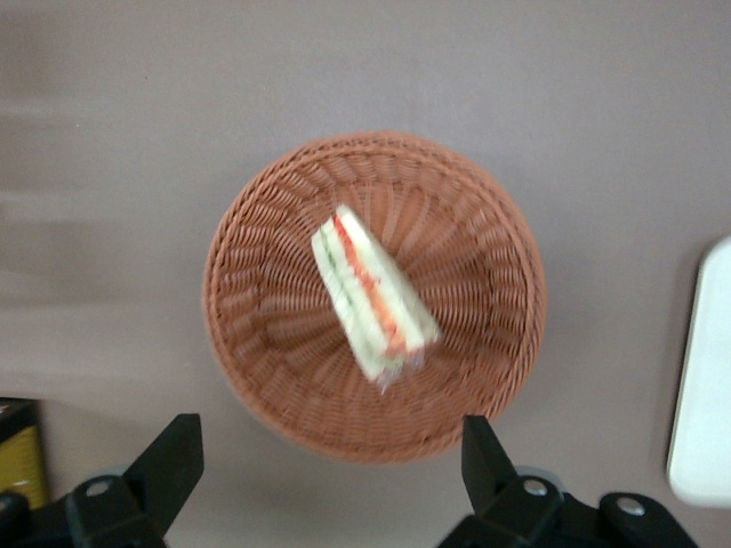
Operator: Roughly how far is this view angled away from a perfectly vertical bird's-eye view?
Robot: 12 deg
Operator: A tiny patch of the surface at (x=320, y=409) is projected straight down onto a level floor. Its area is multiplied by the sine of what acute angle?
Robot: 35 deg
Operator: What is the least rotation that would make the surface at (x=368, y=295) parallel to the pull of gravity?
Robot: 50 deg
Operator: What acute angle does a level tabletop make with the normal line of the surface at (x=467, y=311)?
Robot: 87 deg
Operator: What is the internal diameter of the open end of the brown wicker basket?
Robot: 0.274 m
